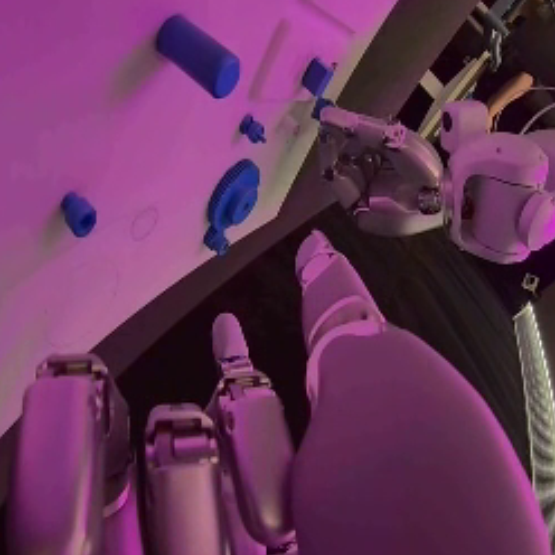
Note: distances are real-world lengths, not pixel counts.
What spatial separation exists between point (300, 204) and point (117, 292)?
38.3cm

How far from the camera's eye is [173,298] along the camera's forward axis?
345 mm

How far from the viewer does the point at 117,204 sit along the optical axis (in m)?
0.160

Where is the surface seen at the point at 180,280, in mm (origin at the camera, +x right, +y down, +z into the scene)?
(-107, 0, 329)

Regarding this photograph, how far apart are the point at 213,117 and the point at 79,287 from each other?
0.413ft

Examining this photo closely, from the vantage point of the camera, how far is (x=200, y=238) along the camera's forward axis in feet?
0.978

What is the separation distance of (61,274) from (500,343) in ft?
8.347

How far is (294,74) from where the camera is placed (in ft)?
0.769

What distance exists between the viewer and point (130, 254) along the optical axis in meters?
0.215

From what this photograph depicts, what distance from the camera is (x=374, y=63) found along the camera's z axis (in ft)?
1.187

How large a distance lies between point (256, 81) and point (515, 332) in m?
3.165

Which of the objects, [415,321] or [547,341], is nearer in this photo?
[415,321]

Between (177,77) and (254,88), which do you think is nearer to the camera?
(177,77)

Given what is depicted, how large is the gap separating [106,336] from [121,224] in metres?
0.108

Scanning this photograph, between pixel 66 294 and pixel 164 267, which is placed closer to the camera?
pixel 66 294

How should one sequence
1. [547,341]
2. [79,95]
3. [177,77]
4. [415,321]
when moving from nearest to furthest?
[79,95], [177,77], [415,321], [547,341]

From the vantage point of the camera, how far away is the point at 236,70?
115mm

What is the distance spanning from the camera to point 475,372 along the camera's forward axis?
4.608 ft

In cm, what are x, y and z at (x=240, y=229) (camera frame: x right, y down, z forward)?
(-4.5, -4.8, 37.4)

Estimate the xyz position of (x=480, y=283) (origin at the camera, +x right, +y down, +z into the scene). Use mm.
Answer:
(1751, -45, 2286)

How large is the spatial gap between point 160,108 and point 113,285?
0.118 metres

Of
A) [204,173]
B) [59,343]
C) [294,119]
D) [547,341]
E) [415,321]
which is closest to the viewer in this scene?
[59,343]

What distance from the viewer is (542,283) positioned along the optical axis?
2.310 m
